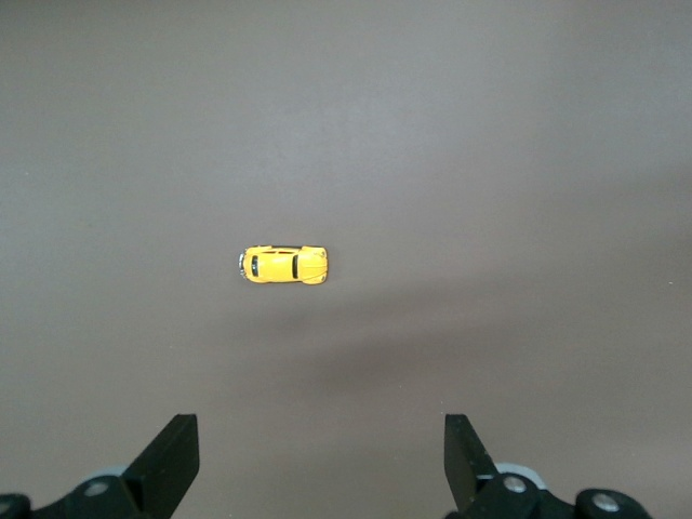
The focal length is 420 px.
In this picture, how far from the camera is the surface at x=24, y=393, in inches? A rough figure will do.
22 inches
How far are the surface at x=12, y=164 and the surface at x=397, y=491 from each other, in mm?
667 millimeters
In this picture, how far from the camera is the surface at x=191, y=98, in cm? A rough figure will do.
51 centimeters
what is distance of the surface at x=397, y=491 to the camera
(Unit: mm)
591 millimeters
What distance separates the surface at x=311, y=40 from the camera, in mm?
500 millimeters
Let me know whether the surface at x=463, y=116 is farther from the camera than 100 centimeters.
No
